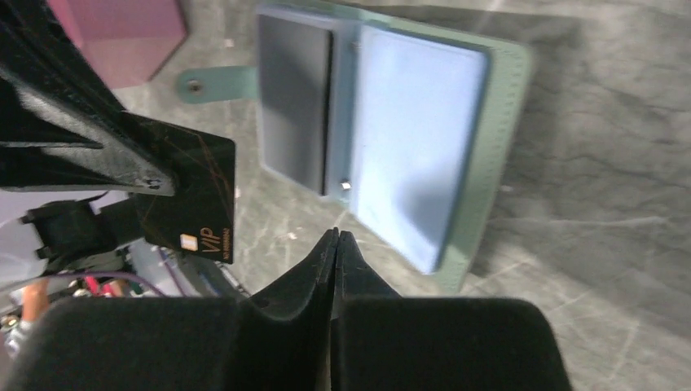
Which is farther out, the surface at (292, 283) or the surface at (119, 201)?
the surface at (119, 201)
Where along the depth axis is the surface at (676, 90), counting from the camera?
9.4 cm
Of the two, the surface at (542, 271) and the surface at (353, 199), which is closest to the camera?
the surface at (542, 271)
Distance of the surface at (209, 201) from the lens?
17.9 cm
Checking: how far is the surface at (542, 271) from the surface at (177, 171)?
16.7 cm
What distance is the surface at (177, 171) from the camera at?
17.0 cm
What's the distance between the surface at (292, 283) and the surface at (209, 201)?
10.9 cm
